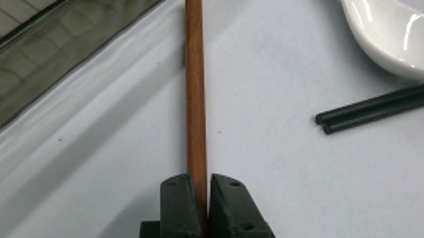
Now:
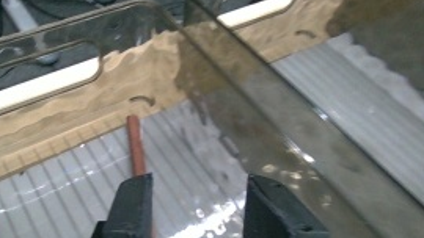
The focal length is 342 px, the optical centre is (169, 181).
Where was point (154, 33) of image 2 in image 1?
out of view
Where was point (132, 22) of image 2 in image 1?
out of view
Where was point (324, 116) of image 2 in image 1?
out of view
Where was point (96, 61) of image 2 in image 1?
out of view
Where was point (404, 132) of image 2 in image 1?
out of view
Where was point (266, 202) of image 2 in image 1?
on the gripper
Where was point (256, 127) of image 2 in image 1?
out of view
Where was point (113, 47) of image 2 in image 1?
out of view
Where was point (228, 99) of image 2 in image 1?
out of view
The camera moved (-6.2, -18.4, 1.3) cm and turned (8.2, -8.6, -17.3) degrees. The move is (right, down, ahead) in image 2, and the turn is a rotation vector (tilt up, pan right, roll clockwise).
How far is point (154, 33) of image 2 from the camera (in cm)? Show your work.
Same point in image 1: out of view, so can't triangulate
Estimated depth ~ 20.4 cm
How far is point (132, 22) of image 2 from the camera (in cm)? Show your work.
Same point in image 1: out of view, so can't triangulate
Estimated depth ~ 19.8 cm
